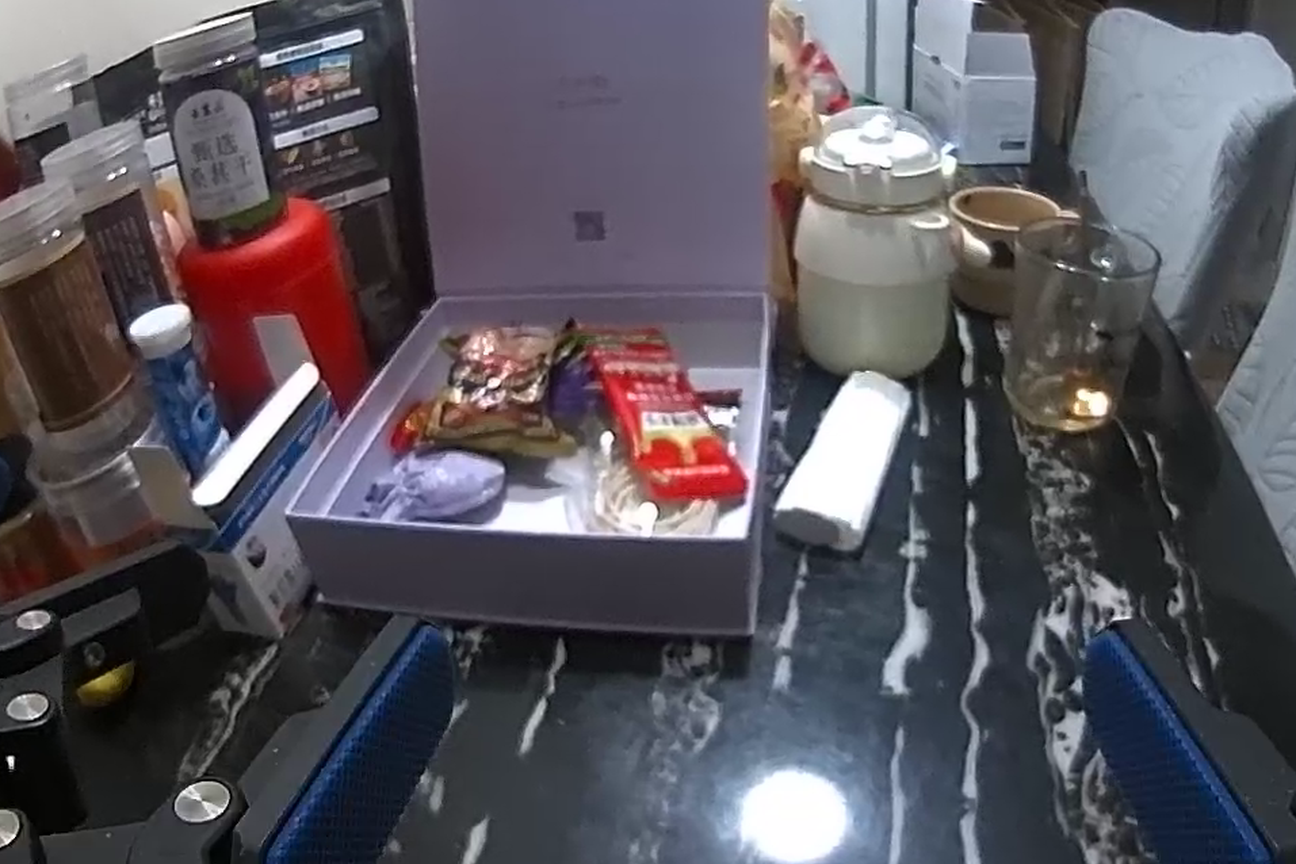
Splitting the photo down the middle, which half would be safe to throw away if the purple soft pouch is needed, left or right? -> right
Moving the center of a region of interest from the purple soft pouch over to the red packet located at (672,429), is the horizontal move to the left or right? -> right
